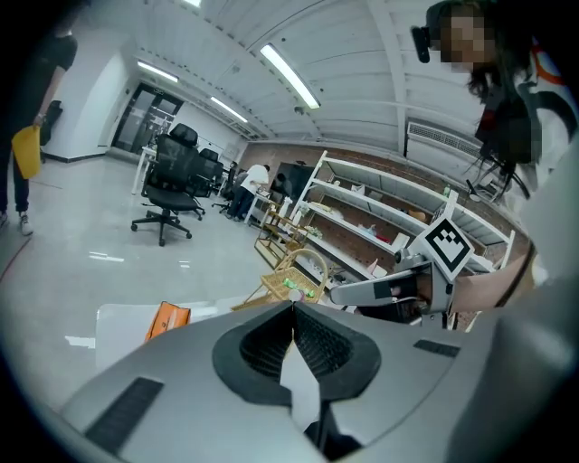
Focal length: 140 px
Question: Give the depth of the point at column 383, row 132 relative to the camera. In meters, please.
Answer: 1.84

Question: From the camera, how far is the point at column 222, row 136 in meters?
Answer: 4.13

Question: Does the camera see the point at column 194, row 306 from a shorter distance than the point at column 242, row 175? Return a boolean.
Answer: True

